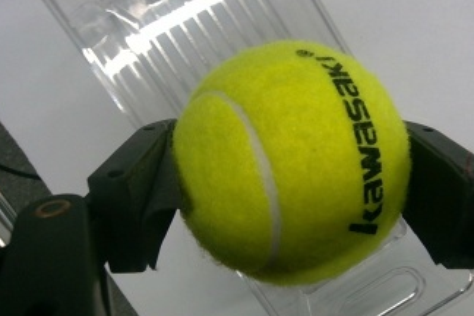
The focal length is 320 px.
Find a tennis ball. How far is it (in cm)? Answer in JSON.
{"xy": [291, 141], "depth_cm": 5.8}
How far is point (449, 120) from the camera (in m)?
0.22
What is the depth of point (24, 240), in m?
0.06
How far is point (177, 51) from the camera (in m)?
0.20
